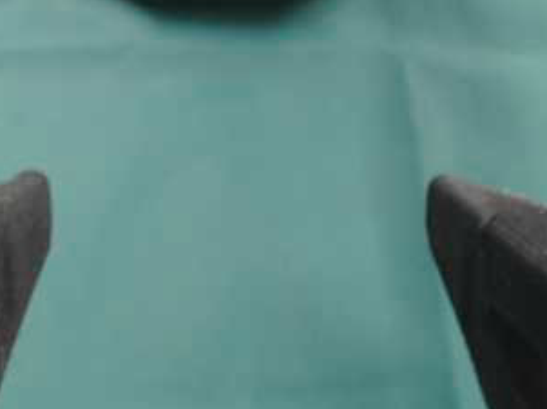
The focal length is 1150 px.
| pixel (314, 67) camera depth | 63.5 cm. |
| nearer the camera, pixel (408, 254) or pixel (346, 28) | Pixel (408, 254). |
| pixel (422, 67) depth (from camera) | 63.8 cm. |
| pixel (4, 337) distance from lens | 14.7 cm. |
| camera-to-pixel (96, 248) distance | 53.8 cm. |
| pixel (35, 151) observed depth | 58.1 cm. |
